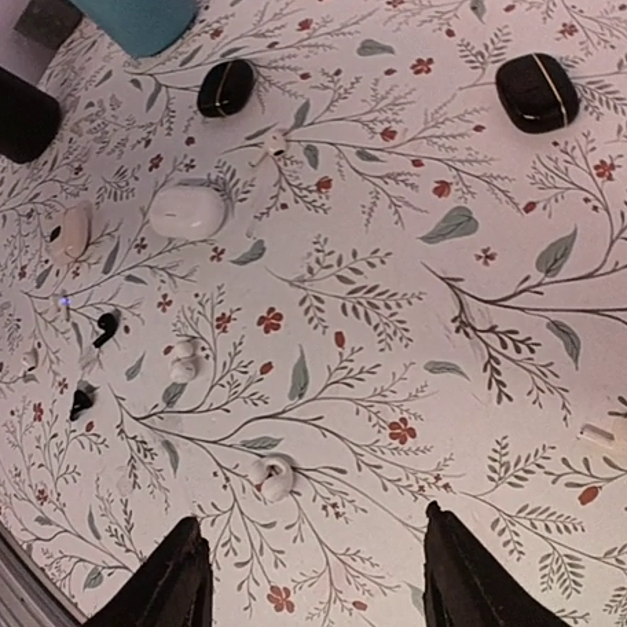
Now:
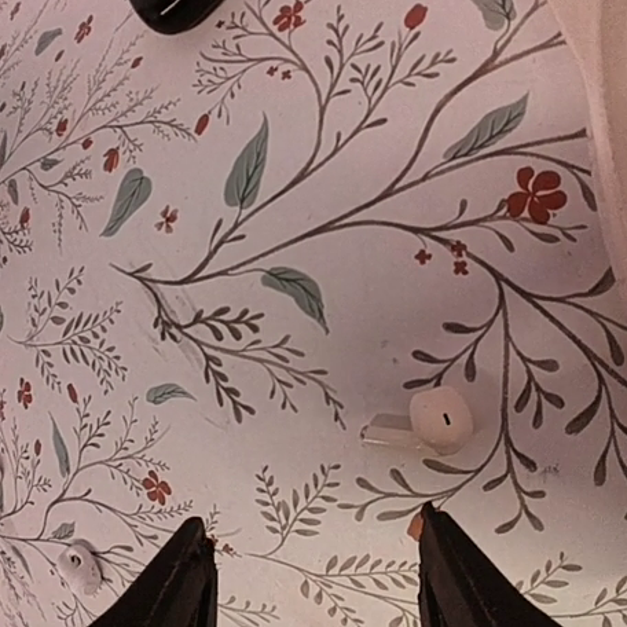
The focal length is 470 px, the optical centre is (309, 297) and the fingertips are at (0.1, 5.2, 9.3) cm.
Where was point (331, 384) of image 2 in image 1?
[569, 399]
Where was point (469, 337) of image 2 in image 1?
out of view
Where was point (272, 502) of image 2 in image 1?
[500, 460]
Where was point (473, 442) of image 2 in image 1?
out of view
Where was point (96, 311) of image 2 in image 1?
[395, 290]
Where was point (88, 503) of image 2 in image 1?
[312, 427]
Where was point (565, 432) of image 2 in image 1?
out of view
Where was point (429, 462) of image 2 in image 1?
[606, 459]
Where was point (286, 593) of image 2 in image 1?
[479, 525]
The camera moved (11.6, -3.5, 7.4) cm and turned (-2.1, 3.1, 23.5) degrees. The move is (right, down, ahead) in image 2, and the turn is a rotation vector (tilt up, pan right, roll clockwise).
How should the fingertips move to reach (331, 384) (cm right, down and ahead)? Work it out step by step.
Same point in image 1: (569, 399)
Lens distortion: too large to triangulate
Estimated depth ≈ 13.3 cm
Right of the camera = (x − centre x) × depth ÷ focal length = (331 − 309) × 13.3 ÷ 470 = 0.6 cm
Down from the camera = (y − centre y) × depth ÷ focal length = (384 − 297) × 13.3 ÷ 470 = 2.5 cm
From the fingertips = (right, down, depth) − fingertips = (0.6, 2.5, 13.3) − (0.1, 5.2, 9.3) = (0.5, -2.7, 4.0) cm
Between the fingers? no
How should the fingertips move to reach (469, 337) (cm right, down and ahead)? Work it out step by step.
Same point in image 1: out of view, so can't triangulate
Estimated depth ≈ 11.6 cm
Right of the camera ≈ 4.1 cm
Down from the camera ≈ 1.0 cm
From the fingertips = (right, down, depth) − fingertips = (4.1, 1.0, 11.6) − (0.1, 5.2, 9.3) = (4.0, -4.2, 2.3) cm
Between the fingers? no
